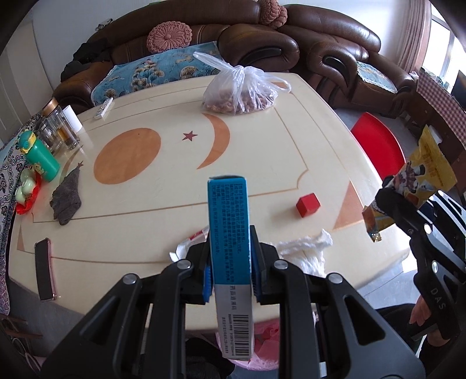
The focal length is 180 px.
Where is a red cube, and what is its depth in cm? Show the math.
Position in the image: (307, 205)
Edge pixels: (297, 210), (318, 199)
Span in the image = √((318 - 297)² + (210 - 199)²) = 24 px
Real span ≈ 4.0 cm
Depth = focal length · real span / span in the image = 180 · 4.0 / 24 = 30.0 cm
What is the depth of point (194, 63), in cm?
85.9
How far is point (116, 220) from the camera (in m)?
0.30
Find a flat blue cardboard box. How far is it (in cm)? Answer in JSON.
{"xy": [230, 233], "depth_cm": 7.8}
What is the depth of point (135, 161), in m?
0.38
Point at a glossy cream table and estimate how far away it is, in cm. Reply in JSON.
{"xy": [291, 140], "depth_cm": 40.4}
